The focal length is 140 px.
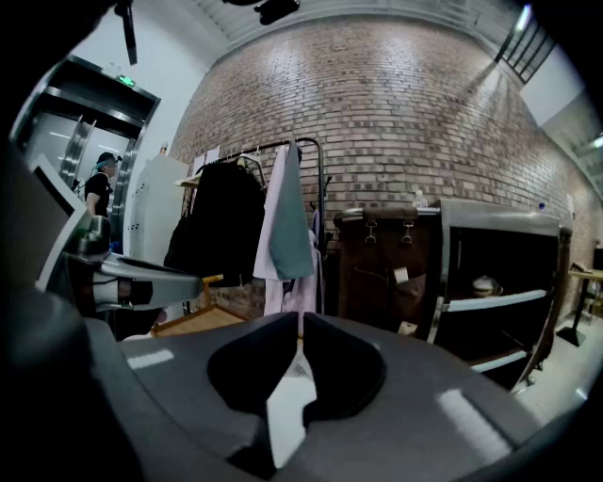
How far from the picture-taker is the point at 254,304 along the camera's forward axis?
1.031 m

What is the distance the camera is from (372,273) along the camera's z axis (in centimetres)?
35.9

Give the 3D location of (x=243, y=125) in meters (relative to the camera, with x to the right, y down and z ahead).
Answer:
(-0.571, -1.115, 1.103)

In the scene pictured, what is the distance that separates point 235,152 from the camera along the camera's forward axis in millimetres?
1119

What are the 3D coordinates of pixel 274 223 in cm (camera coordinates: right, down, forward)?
(-8.7, -5.3, 44.0)

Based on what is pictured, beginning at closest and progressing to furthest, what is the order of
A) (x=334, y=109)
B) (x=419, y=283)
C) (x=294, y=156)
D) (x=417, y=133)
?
(x=419, y=283) < (x=294, y=156) < (x=417, y=133) < (x=334, y=109)

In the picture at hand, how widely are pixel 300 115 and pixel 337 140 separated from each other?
1.392ft

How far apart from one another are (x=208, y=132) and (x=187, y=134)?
667 millimetres

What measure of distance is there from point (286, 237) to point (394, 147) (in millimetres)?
912

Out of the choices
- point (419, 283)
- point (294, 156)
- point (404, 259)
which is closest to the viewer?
point (419, 283)

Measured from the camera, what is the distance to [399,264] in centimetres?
36.3

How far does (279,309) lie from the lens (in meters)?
0.572

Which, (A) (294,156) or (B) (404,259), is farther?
(A) (294,156)

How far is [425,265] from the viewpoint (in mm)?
334

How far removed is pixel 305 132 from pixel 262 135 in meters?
0.395

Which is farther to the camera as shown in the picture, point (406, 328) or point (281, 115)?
point (281, 115)

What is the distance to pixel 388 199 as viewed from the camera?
739mm

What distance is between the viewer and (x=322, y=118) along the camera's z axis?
865 millimetres

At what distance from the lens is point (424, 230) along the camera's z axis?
0.338 meters

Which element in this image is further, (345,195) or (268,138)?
(268,138)

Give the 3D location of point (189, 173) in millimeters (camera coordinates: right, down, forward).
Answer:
(-1353, -803, 1357)

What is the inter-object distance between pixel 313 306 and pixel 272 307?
0.199m

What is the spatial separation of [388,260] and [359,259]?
3.40 inches
